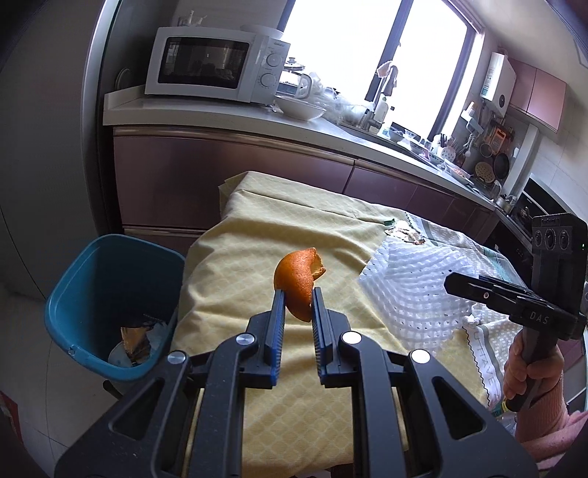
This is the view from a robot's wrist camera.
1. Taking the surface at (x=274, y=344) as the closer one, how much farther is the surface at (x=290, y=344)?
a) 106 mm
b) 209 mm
a
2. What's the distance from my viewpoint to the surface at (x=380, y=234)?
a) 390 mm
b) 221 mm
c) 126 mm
a
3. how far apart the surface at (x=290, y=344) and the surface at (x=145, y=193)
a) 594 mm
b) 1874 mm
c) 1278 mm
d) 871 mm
a
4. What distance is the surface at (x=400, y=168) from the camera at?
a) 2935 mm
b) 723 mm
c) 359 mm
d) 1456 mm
b
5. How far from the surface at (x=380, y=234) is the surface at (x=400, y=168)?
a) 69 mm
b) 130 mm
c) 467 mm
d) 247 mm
c
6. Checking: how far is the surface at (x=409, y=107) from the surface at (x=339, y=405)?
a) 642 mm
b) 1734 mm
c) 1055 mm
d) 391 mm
b
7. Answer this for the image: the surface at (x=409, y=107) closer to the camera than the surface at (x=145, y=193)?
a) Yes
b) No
b
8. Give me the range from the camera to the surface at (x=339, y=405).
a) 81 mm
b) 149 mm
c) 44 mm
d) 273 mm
b
